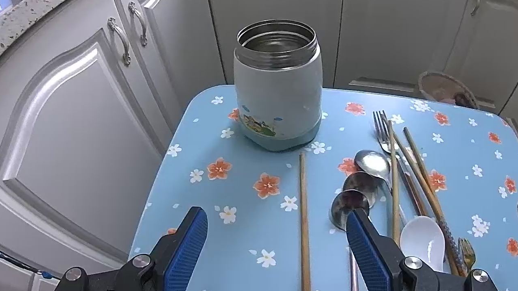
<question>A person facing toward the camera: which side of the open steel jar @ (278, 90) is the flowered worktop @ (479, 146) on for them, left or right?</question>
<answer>left</answer>
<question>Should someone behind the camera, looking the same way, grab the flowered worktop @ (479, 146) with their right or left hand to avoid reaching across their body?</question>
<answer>right</answer>
